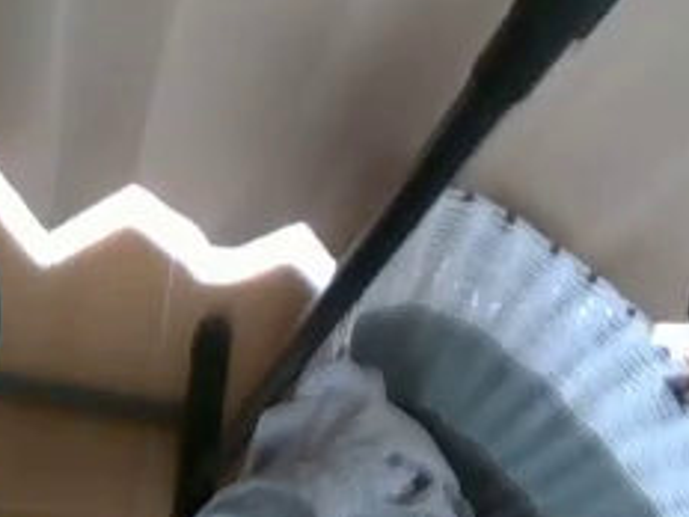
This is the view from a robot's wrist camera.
Give me the direct distance from the spot at (69, 488) to the spot at (182, 111). I need it in m. Roughly is fine. 0.40
What's the spatial distance between the spot at (25, 78) and the spot at (135, 411) in m? Roughly is fine. 0.37
The spot at (390, 325) and the spot at (84, 257): distance in m? Roughly is fine. 0.40
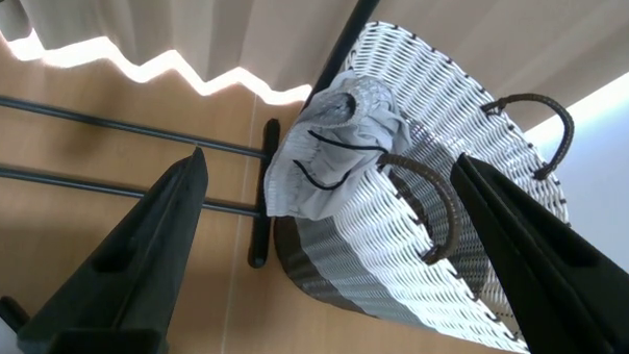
Give me the direct distance from the spot at (592, 91) to the spot at (463, 119). I need it in m. Roughly is fine. 0.51
What's the spatial distance between the spot at (20, 216) and the spot at (329, 188) in m? Roughly is fine. 0.63
The spot at (580, 40) and the spot at (604, 44): distance in m? Roughly is fine. 0.06
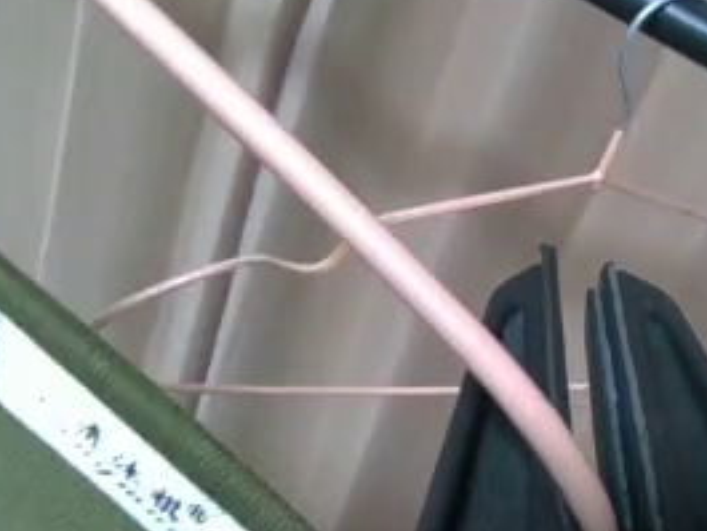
Give me the direct distance from the spot at (612, 68) to the spot at (441, 177). I need it in m. Roughly is fine. 0.16
What's the spatial distance between the spot at (500, 137) and the spot at (116, 62) in m? Roughly is fine. 0.35
The spot at (273, 276) and the spot at (534, 41): distance in m? Roughly is fine. 0.34
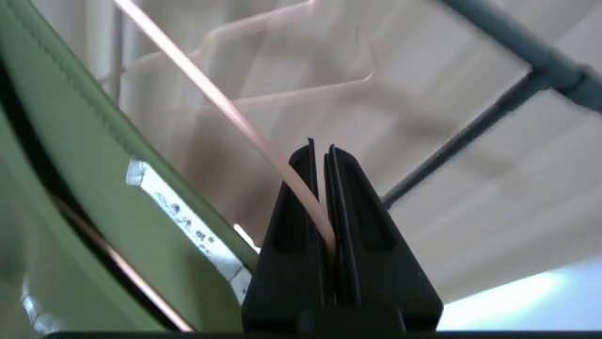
Give me the direct distance from the spot at (468, 38) to the spot at (414, 143). I need it in m. Roughly is fine. 0.27
What's the spatial distance between the spot at (226, 45) and the spot at (379, 58) in m? Roughly is fine. 0.31
The spot at (215, 26) and the spot at (330, 41): distance in m? Roughly is fine. 0.23
